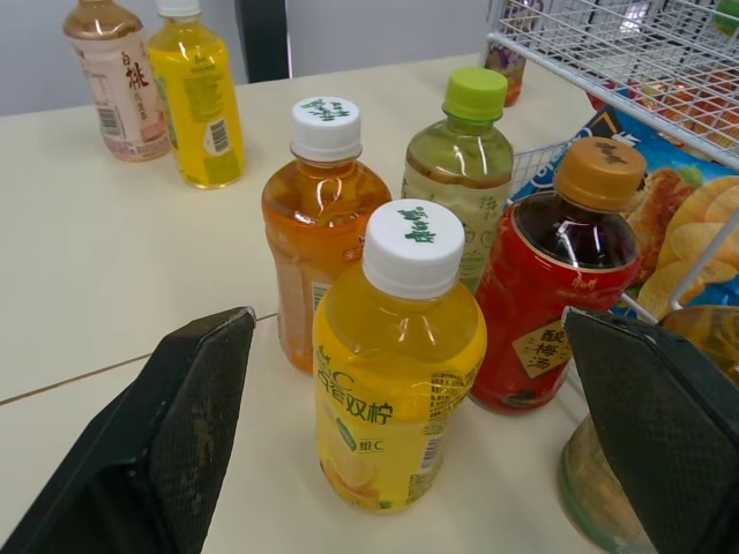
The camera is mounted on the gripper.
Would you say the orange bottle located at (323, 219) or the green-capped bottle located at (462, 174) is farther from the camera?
The green-capped bottle.
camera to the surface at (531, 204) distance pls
About 203 mm.
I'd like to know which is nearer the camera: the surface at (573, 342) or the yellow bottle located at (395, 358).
The surface at (573, 342).
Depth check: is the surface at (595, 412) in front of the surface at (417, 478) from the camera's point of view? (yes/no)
Yes.
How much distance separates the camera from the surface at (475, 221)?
About 252 mm.
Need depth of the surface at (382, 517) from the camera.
About 220 mm.
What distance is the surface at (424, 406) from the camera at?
About 154 mm.
